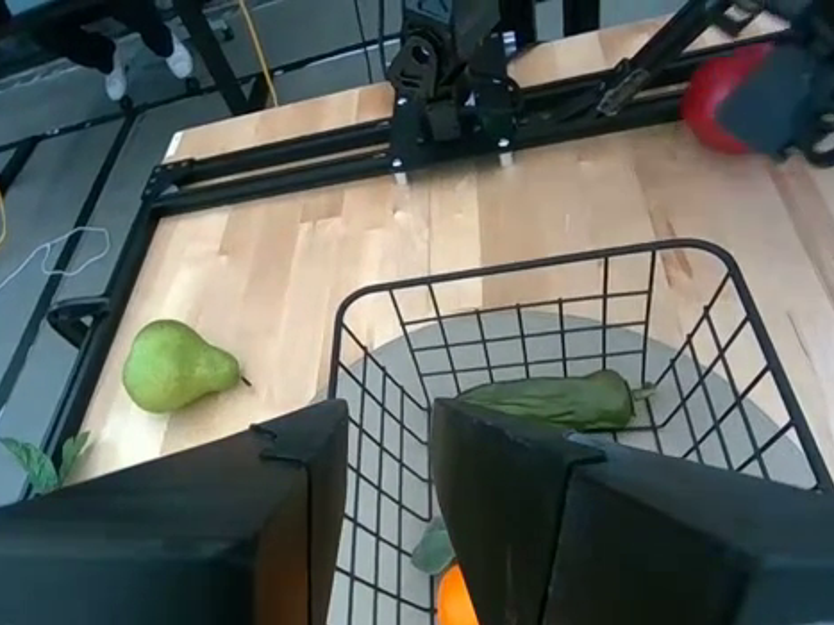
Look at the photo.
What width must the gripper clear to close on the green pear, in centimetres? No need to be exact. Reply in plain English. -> Close to 9 centimeters.
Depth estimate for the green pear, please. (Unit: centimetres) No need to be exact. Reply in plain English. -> Its depth is about 51 centimeters.
